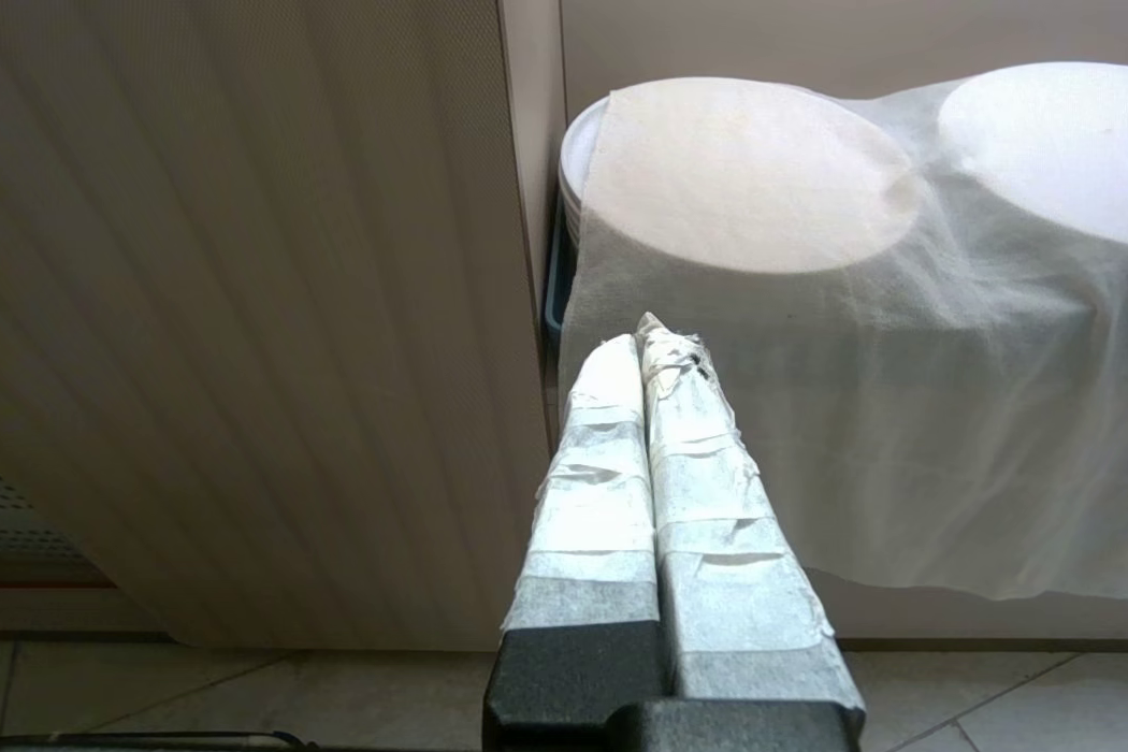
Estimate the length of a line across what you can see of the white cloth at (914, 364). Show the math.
True span: about 37.3 cm
Edge pixels: (914, 90), (914, 584)
Span in the image = 584 - 90 = 494 px
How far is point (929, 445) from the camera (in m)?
0.43
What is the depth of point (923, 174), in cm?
44.0
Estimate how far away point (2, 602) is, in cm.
68.1
